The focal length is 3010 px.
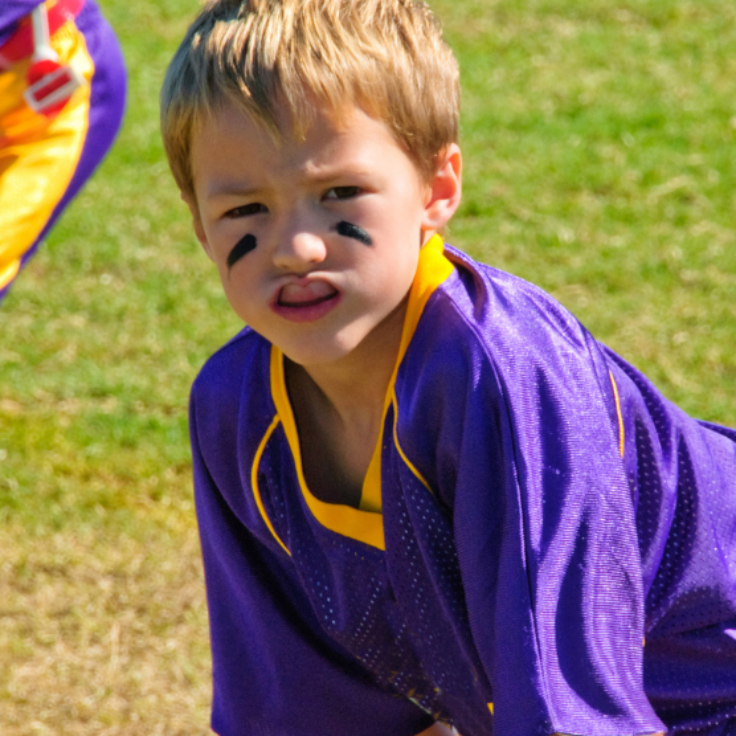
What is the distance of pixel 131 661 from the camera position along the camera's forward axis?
21.4ft

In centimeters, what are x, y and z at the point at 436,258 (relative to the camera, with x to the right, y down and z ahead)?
(8, -13, 361)

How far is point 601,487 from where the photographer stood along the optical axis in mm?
3273

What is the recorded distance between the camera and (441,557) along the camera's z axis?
3.53 meters

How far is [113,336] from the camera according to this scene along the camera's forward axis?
9.51 meters

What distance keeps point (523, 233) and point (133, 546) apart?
358 centimetres

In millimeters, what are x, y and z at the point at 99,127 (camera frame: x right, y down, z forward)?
(-572, -513, 6423)

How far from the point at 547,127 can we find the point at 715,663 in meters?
8.70

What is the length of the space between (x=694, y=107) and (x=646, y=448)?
911 centimetres

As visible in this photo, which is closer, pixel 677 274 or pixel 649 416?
pixel 649 416

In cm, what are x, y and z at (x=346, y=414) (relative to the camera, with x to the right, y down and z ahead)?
(-3, 6, 377)

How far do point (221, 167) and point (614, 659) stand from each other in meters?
0.72

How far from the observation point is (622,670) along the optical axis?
326 centimetres

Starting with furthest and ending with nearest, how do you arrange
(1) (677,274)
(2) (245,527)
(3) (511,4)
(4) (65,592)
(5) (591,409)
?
(3) (511,4) → (1) (677,274) → (4) (65,592) → (2) (245,527) → (5) (591,409)

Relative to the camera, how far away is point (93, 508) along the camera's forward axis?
7655 millimetres

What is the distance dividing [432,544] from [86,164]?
3.00 metres

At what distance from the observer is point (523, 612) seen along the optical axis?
320 centimetres

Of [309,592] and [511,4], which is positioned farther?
[511,4]

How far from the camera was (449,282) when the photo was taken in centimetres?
354

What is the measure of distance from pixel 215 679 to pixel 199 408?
0.48m

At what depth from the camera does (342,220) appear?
340cm

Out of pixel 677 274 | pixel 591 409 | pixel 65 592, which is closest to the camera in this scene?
pixel 591 409

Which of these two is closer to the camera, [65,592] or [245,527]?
[245,527]
